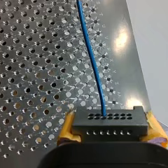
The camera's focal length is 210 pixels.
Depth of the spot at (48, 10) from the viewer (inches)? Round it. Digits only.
14
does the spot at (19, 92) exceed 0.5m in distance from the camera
No.
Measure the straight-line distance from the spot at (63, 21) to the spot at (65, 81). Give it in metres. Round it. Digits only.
0.10
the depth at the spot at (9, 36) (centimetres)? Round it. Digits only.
35
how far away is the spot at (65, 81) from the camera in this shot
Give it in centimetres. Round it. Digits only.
35
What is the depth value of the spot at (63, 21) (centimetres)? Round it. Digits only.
36
